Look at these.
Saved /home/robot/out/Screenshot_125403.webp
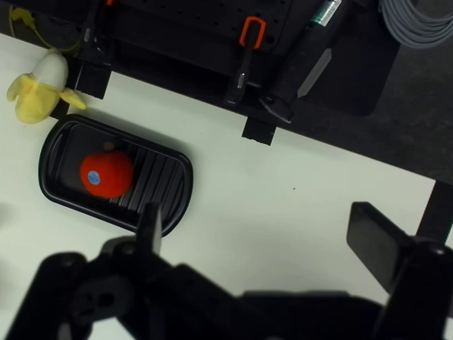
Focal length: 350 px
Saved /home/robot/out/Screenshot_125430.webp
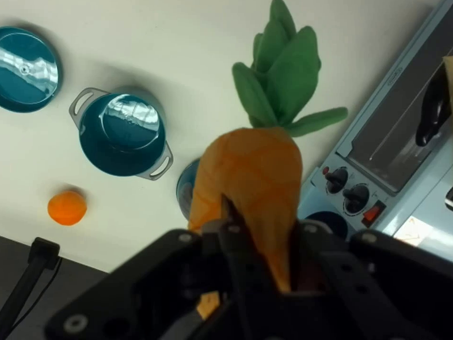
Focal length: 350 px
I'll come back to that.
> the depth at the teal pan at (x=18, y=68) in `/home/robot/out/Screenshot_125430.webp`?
It's roughly 48.6 centimeters from the lens.
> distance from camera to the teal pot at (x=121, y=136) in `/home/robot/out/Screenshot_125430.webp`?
I'd say 52.9 centimeters.
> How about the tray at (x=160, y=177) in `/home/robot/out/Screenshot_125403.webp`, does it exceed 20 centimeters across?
no
